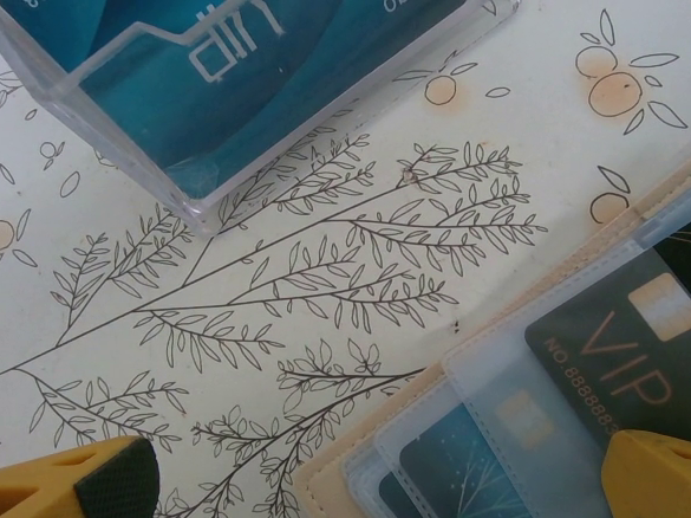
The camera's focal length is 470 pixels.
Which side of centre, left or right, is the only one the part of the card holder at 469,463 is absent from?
left
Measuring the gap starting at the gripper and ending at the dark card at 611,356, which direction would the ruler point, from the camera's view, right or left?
right
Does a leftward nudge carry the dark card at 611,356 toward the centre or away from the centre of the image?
toward the centre
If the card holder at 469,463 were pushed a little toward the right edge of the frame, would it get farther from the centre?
yes
